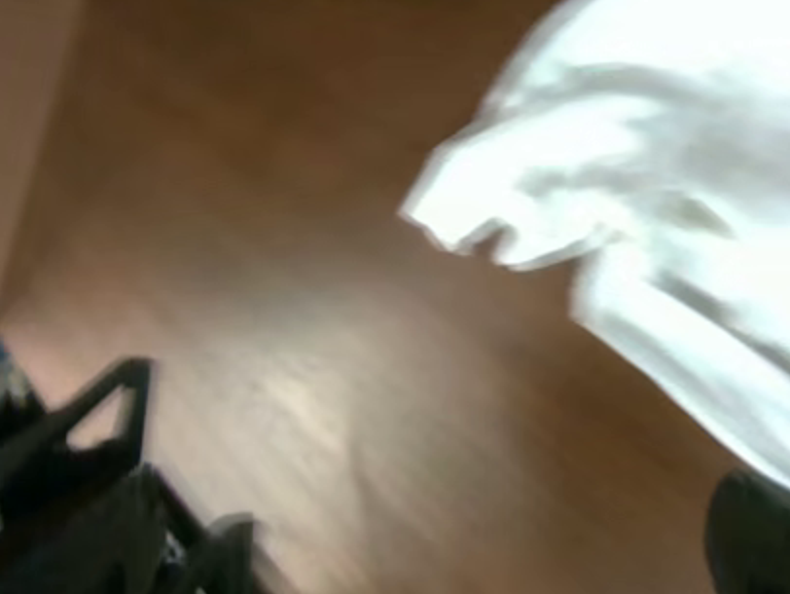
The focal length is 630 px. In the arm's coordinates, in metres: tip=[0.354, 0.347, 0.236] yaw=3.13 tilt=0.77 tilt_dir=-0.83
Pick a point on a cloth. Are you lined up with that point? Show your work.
Cloth: at (765, 131)
Spot straight below the gripper: (721, 385)
Gap right in the image: about 0.024 m
Gap up in the image: about 0.118 m
Image right, in the arm's axes = (cos(yaw), sin(yaw)) = (cos(3.13), sin(3.13)) = (-1.000, 0.012)
Image up, in the arm's axes = (-sin(yaw), cos(yaw)) = (-0.012, -1.000)
Move = gap right * image right + gap up * image up = 0.024 * (-1.000, 0.012) + 0.118 * (-0.012, -1.000) = (-0.025, -0.118) m
Goal = tip + move = (0.354, 0.347) + (-0.025, -0.118) = (0.329, 0.229) m
Length of the move = sqrt((-0.025)^2 + (-0.118)^2) = 0.121 m
Lined up (within 0.02 m)? 0.121 >= 0.02, so no
